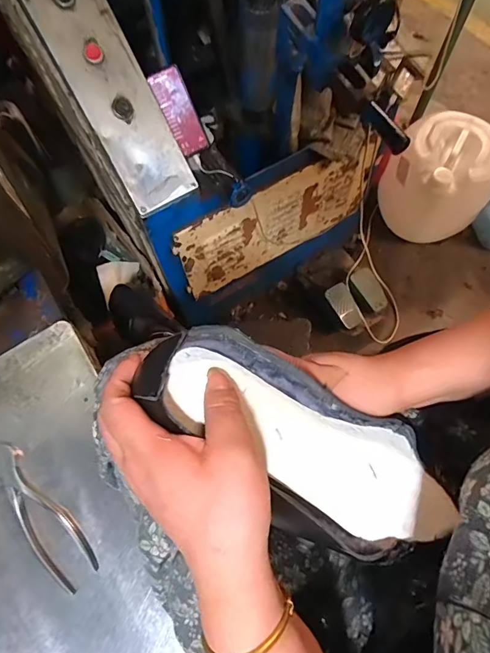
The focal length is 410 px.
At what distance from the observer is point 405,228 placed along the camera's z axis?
145.8 cm

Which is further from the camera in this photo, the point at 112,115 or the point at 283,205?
the point at 283,205

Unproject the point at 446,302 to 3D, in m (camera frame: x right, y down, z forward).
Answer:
(0.693, -0.082, 1.394)

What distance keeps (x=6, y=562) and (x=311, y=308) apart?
112.2cm

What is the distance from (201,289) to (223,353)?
82.0 centimetres

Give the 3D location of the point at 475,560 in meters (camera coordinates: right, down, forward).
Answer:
(0.121, 0.123, 0.213)

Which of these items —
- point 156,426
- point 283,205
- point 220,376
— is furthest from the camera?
point 283,205

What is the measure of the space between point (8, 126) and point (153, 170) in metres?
0.834

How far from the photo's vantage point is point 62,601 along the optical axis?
0.421 metres

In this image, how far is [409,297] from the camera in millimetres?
1404

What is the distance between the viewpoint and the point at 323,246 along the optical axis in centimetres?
139.2

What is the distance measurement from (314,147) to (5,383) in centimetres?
73.2

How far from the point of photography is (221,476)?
20.7 cm

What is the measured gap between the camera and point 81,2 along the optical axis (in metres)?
0.665

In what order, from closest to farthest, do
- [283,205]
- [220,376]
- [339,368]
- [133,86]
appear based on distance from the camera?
1. [220,376]
2. [339,368]
3. [133,86]
4. [283,205]

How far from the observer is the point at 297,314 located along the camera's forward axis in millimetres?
1402

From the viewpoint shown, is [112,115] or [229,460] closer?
[229,460]

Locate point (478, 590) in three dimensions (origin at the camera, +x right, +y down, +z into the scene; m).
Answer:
(0.117, 0.132, 0.202)

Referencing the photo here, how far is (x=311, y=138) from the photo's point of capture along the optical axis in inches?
33.99

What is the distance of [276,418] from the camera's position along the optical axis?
0.272 metres

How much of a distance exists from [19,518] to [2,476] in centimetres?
5.2

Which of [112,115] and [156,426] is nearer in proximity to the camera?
[156,426]

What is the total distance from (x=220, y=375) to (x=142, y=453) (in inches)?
2.67
